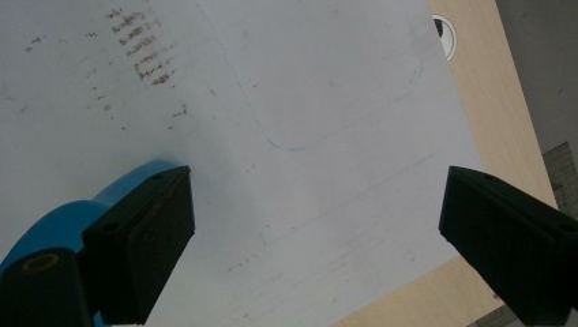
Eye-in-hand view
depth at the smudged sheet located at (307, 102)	0.291 m
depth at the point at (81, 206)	0.140 m
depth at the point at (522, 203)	0.070 m
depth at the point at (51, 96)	0.259 m
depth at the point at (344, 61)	0.290 m
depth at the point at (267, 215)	0.303 m
